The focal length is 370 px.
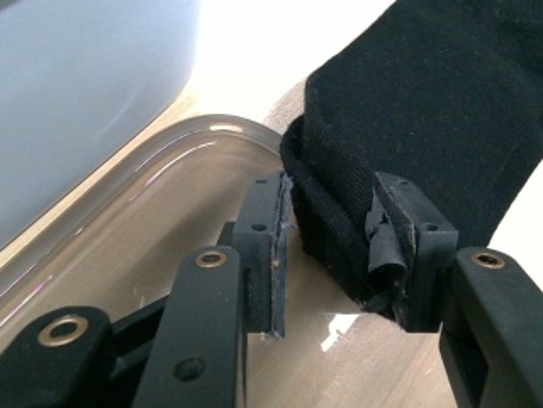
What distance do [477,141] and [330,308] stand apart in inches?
3.44

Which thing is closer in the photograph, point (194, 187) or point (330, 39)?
point (194, 187)

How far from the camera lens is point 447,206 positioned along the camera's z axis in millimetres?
124

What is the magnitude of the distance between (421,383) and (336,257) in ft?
0.190

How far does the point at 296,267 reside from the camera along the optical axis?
0.126 metres

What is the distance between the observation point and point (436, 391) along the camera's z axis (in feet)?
0.402

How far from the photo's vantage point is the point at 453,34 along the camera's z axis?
16.1cm

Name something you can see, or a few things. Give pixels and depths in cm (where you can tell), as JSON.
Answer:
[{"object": "clear plastic tray", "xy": [156, 187]}, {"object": "white compartment tray", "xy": [46, 102], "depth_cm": 7.7}, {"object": "folded sock", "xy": [452, 94], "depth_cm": 14.7}]

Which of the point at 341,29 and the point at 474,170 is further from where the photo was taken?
the point at 341,29

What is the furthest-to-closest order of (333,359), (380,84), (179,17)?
1. (380,84)
2. (333,359)
3. (179,17)

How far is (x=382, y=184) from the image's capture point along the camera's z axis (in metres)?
0.097

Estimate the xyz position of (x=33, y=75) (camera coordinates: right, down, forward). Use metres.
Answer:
(-0.042, -0.023, 0.068)

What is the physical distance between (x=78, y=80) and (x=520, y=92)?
16.8 cm

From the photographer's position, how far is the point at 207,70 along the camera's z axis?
14.2cm

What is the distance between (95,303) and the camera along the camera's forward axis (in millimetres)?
114

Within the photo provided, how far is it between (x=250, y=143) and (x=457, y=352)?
0.314 feet

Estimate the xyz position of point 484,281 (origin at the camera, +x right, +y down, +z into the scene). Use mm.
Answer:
(37, 14, 62)

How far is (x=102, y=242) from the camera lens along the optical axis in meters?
0.119
